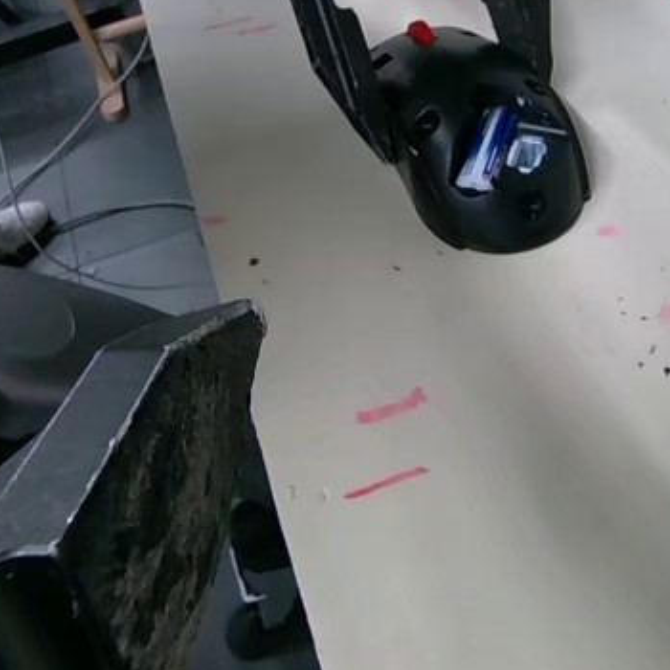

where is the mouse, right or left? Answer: right
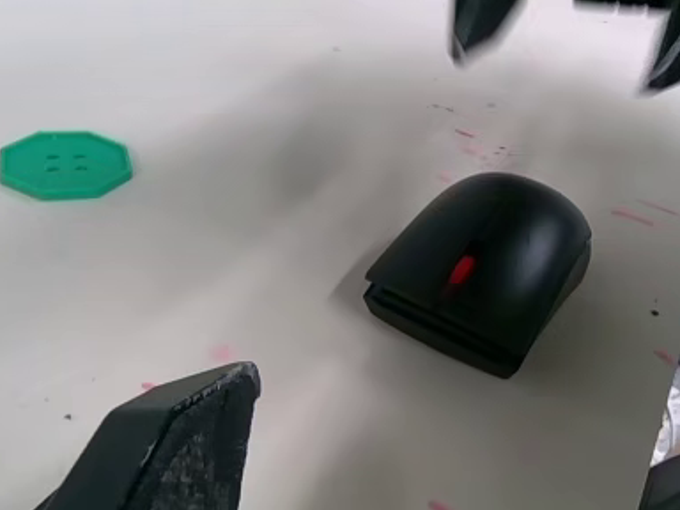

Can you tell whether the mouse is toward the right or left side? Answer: right
